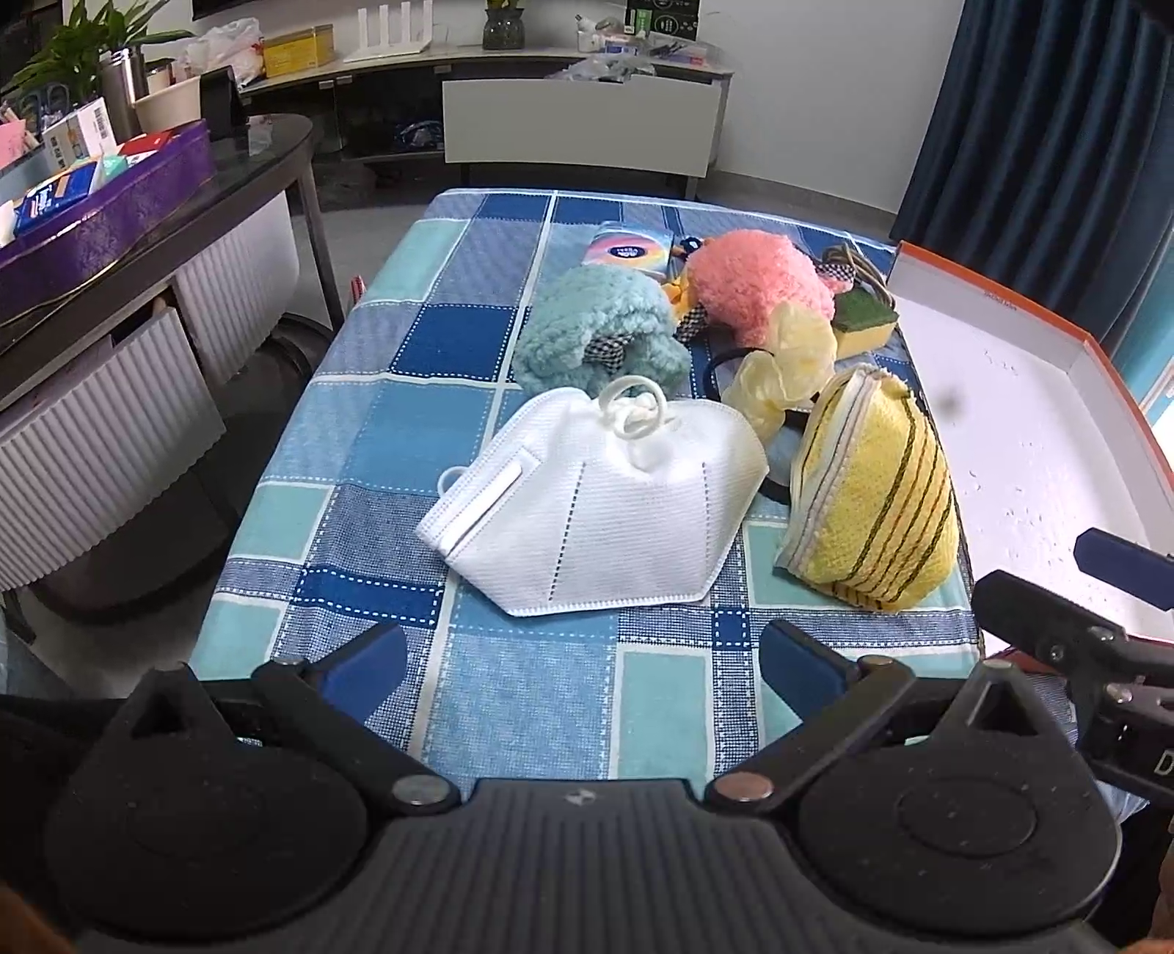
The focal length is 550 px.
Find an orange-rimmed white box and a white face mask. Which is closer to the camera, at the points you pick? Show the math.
Orange-rimmed white box: at (1028, 412), depth ≈ 31.0 cm
White face mask: at (588, 507), depth ≈ 18.2 cm
Comparison: 18.2 < 31.0
Answer: white face mask
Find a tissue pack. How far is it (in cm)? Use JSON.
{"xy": [628, 246], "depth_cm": 33.1}
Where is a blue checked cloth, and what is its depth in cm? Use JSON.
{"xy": [382, 412], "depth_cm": 25.6}
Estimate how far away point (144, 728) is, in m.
0.062
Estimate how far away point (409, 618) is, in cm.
18.9
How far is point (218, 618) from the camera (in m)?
0.178
